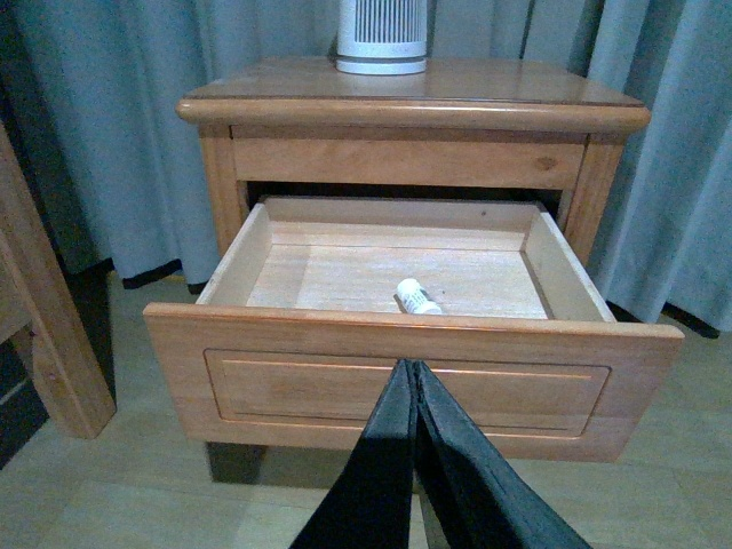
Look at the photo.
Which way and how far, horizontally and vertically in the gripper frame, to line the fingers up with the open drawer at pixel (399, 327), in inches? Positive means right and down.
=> (0.6, 4.4)
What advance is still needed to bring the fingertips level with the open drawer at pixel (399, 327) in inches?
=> 6.8
